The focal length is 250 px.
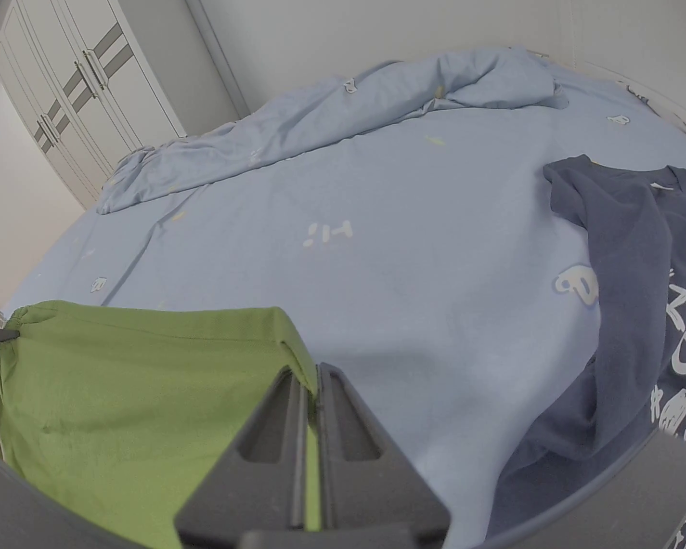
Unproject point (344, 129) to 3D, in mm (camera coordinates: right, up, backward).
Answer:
(9, 252, -392)

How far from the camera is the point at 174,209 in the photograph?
0.398 m

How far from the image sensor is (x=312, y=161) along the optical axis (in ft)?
1.220

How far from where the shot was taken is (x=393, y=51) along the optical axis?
94.2 centimetres

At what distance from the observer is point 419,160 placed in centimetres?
29.4

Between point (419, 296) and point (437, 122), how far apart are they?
0.340m

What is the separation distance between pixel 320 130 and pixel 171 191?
1.227 feet

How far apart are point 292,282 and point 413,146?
26.2 centimetres

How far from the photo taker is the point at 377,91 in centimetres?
38.6

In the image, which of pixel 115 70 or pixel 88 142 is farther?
pixel 88 142

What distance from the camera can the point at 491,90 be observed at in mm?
347

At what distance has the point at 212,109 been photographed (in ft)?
3.395

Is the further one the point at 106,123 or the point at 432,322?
the point at 106,123

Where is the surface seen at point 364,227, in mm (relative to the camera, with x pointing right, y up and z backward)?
(21, 45, -237)

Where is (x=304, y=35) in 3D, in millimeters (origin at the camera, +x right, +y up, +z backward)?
(-154, 1188, -900)

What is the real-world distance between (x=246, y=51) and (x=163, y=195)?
1.130 meters

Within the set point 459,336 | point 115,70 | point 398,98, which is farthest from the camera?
point 115,70

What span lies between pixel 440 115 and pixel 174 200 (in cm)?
55.5

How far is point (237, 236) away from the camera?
0.918 ft

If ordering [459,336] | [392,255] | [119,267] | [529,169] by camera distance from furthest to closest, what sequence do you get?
1. [119,267]
2. [529,169]
3. [392,255]
4. [459,336]

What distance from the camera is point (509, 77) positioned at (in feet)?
1.080

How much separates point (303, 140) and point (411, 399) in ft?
1.372

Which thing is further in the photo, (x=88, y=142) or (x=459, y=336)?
(x=88, y=142)
